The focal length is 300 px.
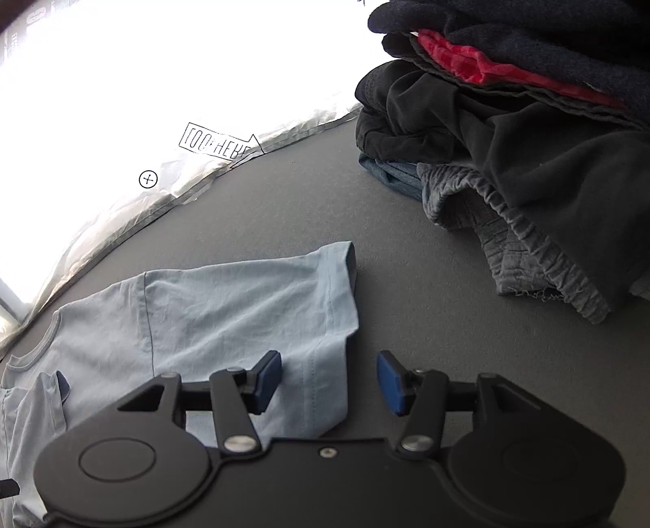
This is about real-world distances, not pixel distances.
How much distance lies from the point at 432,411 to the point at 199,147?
42.8 centimetres

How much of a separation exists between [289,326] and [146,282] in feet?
0.541

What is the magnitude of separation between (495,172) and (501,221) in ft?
0.305

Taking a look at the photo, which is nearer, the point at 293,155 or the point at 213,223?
the point at 213,223

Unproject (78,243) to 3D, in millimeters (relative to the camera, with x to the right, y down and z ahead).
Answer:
(-393, -60, 344)

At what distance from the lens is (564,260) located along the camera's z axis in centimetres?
13.6

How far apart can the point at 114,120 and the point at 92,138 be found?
1.52 inches

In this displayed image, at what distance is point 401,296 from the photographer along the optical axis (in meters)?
0.199

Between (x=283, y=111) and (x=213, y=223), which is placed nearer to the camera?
(x=213, y=223)

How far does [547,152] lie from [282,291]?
194 mm

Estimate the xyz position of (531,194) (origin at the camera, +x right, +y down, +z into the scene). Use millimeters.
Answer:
(85, -37, 105)

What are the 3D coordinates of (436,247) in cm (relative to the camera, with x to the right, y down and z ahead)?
(7.9, -2.6, 21.9)

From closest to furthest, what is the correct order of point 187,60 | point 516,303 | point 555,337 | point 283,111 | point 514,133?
1. point 514,133
2. point 555,337
3. point 516,303
4. point 187,60
5. point 283,111

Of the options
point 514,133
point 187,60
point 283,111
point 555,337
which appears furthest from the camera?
point 283,111

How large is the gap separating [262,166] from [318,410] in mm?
339

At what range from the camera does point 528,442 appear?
0.049 meters

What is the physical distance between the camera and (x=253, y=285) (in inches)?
9.37

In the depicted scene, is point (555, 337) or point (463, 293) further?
point (463, 293)

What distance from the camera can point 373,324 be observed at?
7.52 inches

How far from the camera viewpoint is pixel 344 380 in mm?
150

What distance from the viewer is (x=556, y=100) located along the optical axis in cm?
9.1

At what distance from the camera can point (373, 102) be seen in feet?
0.627

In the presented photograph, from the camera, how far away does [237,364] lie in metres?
0.191
